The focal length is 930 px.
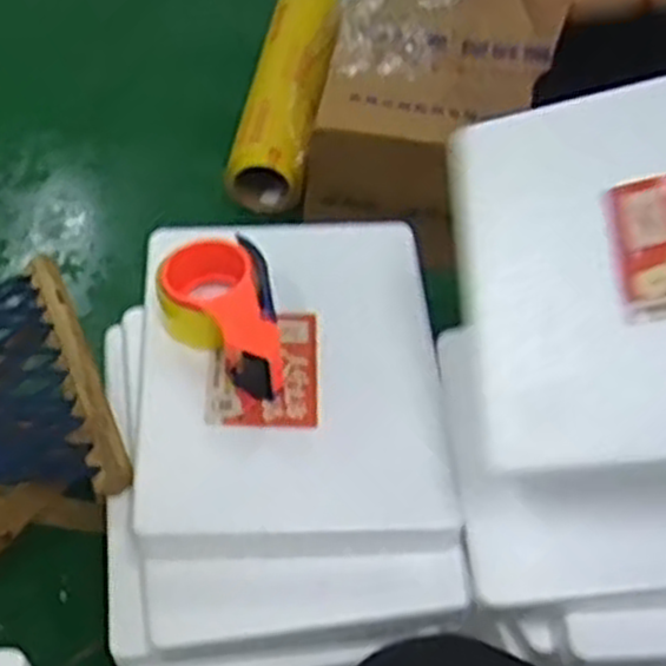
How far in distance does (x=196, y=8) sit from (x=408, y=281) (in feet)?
3.47

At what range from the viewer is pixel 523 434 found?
65.6cm

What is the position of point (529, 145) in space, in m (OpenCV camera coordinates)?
(0.134, -0.127, 0.690)

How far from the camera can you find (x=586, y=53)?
1088 millimetres

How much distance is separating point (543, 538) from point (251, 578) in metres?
0.22

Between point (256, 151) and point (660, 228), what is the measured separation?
74.4cm

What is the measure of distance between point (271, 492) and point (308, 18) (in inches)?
36.35

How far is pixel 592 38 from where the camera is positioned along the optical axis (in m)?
1.07

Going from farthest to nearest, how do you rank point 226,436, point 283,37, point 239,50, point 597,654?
point 239,50
point 283,37
point 226,436
point 597,654

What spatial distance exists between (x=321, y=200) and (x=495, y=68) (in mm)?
279

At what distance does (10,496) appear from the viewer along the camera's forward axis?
34.52 inches

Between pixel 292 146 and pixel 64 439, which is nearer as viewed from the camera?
pixel 64 439

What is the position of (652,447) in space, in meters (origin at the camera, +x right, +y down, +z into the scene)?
(0.206, 0.077, 0.633)

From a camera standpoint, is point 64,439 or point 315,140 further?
point 315,140

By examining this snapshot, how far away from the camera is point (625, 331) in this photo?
2.112 feet

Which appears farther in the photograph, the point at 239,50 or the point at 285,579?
the point at 239,50

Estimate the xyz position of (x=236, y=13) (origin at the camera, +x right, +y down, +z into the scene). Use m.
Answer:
(-0.176, -0.551, 1.706)

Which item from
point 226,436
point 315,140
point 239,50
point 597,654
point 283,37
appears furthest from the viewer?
point 239,50

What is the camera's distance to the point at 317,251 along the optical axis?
2.886 ft

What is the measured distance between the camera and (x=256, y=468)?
75.1 centimetres

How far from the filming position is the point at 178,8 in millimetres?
1757

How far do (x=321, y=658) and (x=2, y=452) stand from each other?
32.9cm

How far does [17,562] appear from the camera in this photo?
0.95 metres
